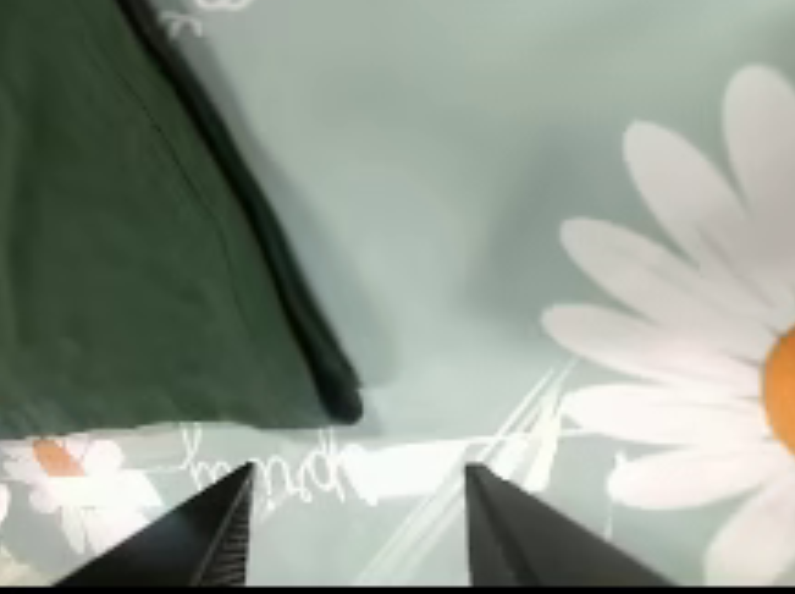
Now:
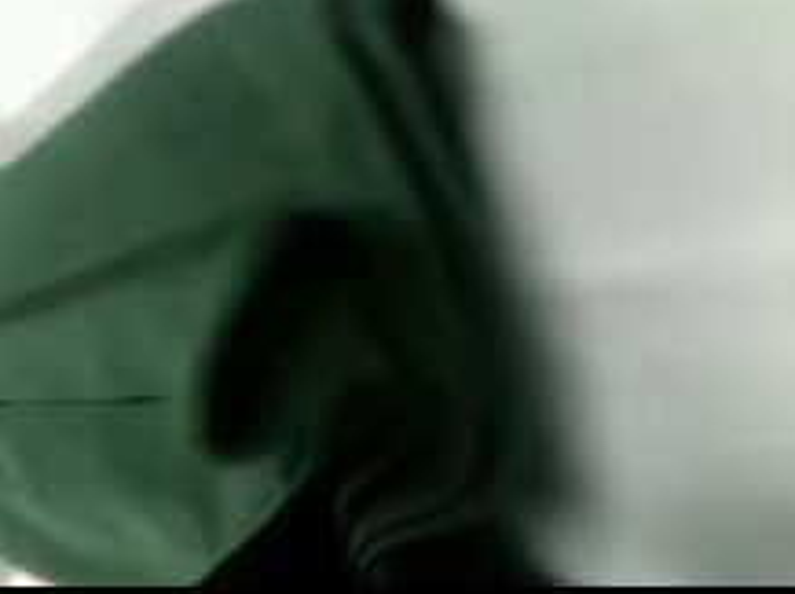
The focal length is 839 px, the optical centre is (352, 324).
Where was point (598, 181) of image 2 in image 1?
out of view
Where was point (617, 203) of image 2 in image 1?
out of view
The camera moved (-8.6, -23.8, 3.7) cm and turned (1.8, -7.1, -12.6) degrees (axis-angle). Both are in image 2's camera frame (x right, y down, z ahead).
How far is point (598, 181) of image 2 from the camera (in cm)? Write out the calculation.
In image 1: out of view, so can't triangulate
Depth by eye ≈ 12.4 cm
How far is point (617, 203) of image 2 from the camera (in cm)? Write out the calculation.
In image 1: out of view, so can't triangulate
Depth by eye ≈ 12.3 cm
